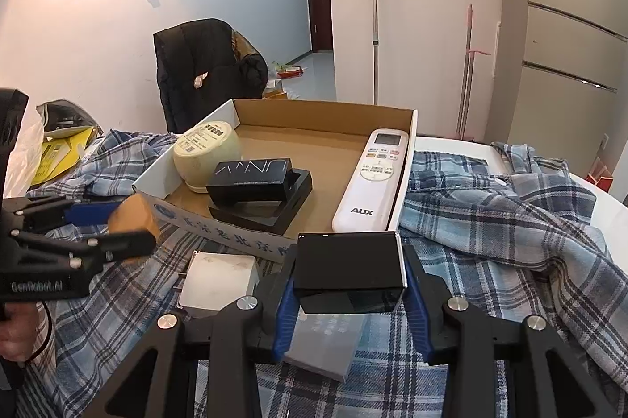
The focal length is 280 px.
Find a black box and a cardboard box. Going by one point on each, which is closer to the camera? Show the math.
Black box: pixel (343, 272), depth ≈ 9.8 cm
Cardboard box: pixel (323, 135), depth ≈ 31.6 cm
Compare the depths: 9.8 < 31.6
Answer: black box
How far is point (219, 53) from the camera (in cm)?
117.6
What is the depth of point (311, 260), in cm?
10.2
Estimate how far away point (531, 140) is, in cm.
101.0
